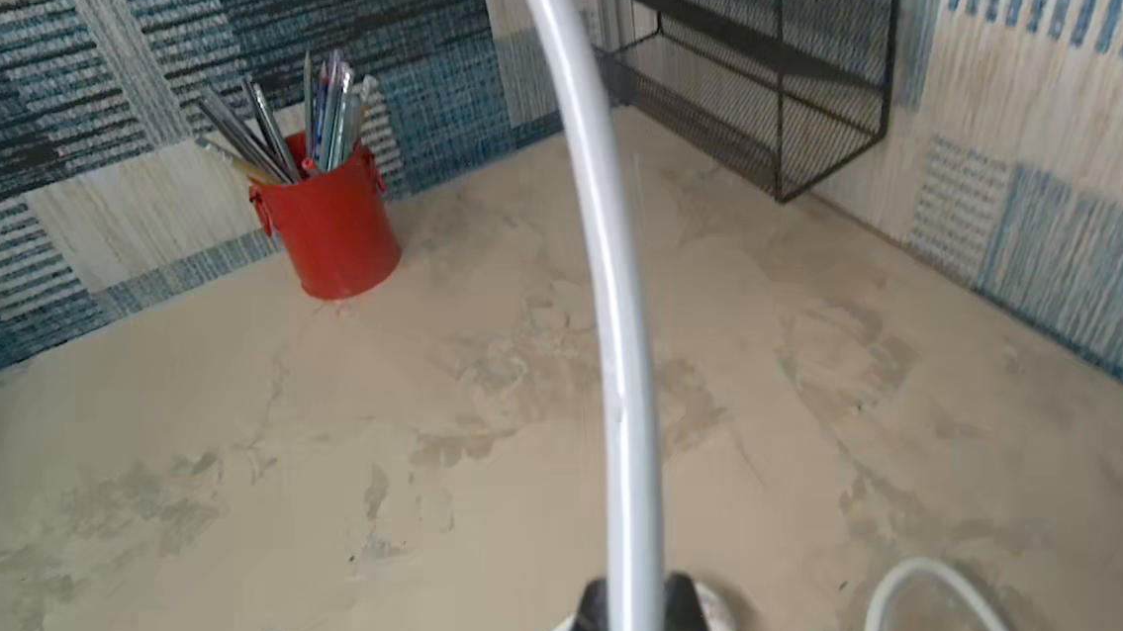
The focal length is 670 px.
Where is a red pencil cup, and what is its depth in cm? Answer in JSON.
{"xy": [325, 217], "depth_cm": 56.5}
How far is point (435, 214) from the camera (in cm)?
70.0
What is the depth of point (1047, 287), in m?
0.503
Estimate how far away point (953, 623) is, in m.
0.355
